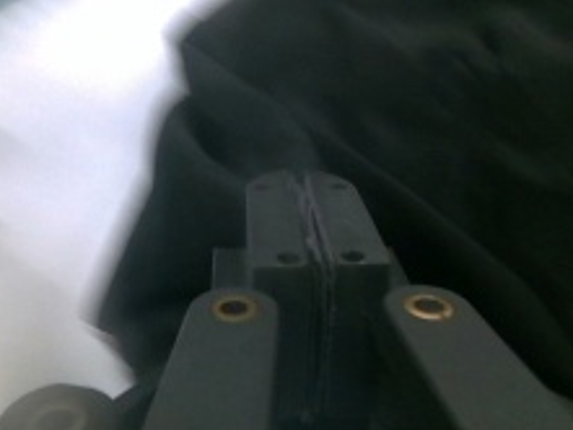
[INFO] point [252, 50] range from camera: 0.266 metres
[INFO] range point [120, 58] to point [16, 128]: 0.067 metres
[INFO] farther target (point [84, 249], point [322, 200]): point [84, 249]
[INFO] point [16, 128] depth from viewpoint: 0.264 metres
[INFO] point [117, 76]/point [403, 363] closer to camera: point [403, 363]
